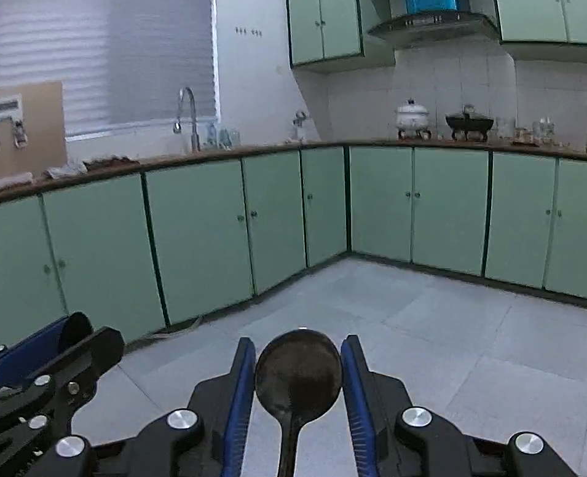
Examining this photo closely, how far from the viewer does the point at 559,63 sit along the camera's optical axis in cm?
171.0

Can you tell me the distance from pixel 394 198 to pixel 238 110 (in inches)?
45.32

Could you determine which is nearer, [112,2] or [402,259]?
[112,2]

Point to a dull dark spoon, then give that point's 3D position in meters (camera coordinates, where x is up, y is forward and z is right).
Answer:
(296,382), at (-0.046, 0.114, 0.001)

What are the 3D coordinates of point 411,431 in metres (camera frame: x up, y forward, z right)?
(-0.042, 0.072, 0.026)

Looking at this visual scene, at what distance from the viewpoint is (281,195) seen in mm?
1996

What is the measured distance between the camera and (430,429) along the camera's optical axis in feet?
0.23

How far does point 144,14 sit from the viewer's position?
1.77 metres

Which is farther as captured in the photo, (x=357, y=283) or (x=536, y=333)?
(x=357, y=283)

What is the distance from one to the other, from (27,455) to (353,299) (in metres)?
1.92

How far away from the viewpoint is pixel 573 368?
1.10m

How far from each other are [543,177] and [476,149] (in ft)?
1.29

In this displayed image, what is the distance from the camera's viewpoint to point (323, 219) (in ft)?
7.53

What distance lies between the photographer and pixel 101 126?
1.74 m

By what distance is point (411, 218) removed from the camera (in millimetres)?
2179

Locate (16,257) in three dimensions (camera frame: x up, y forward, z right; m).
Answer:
(-0.060, 1.081, -0.990)

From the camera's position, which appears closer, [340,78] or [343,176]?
[343,176]

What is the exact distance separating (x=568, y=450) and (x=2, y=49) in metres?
2.75
